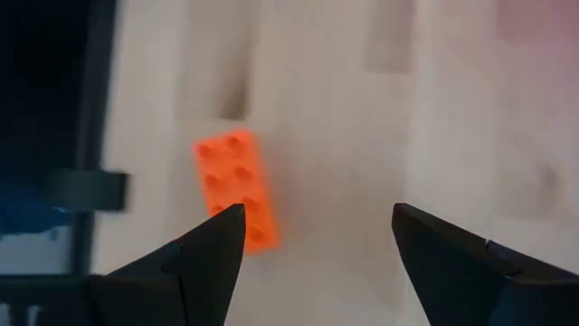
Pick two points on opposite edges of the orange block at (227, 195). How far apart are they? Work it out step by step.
Actual size ~ 3.4 cm
Edges: (205, 201), (265, 186)
Size in pixels = sqrt((265 - 205)**2 + (201 - 186)**2) = 62 px
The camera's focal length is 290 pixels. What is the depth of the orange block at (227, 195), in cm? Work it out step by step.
Distance = focal length * actual size / size in pixels = 290 * 3.4 / 62 = 15.9 cm
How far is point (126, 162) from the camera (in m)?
0.192
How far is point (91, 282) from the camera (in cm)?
3.6
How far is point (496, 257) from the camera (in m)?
0.065
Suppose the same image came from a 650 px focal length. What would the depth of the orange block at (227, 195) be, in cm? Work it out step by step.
Distance = focal length * actual size / size in pixels = 650 * 3.4 / 62 = 35.6 cm
